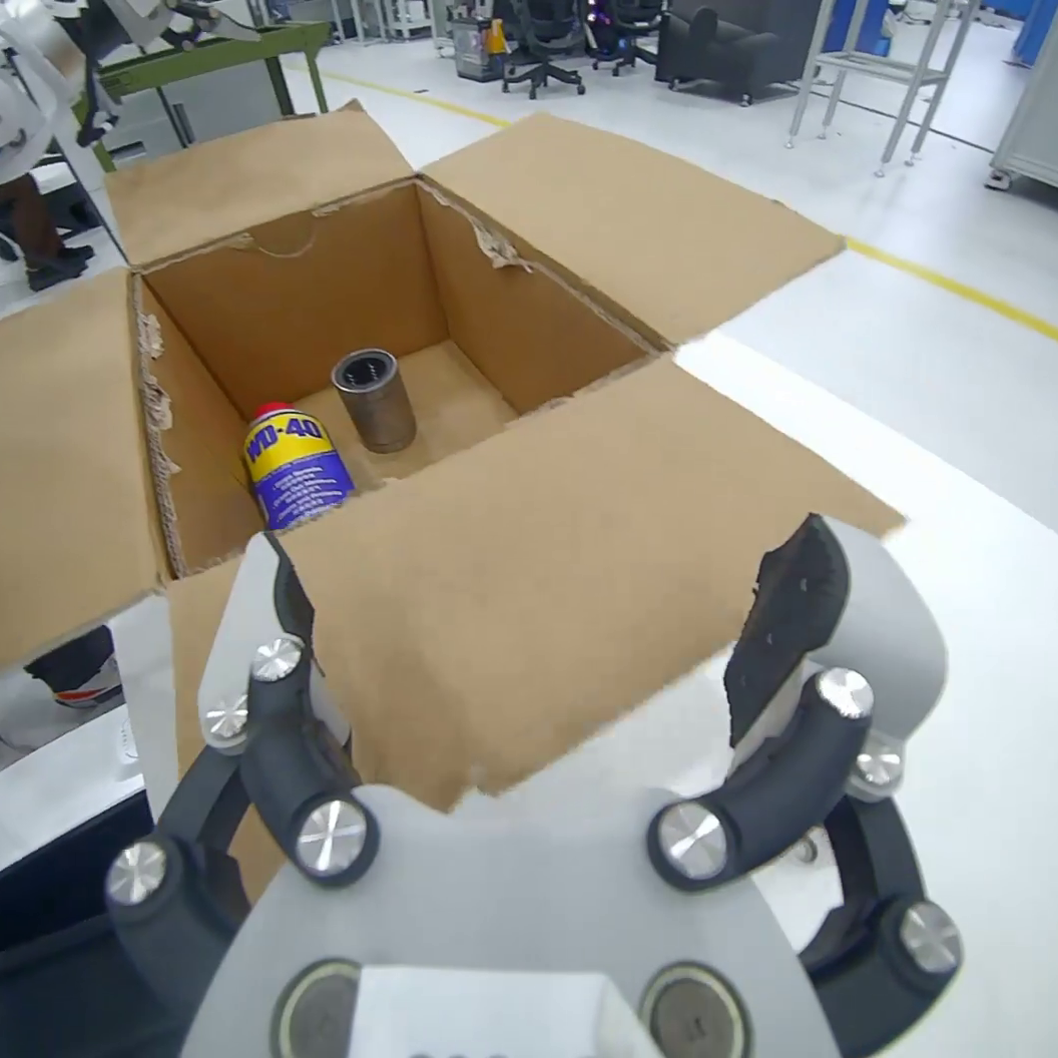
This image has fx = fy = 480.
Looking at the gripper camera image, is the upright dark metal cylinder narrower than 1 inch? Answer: No
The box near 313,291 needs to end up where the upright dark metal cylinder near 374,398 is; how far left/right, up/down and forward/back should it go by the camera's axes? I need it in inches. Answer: 2.6 right, 4.0 down, 1.4 back
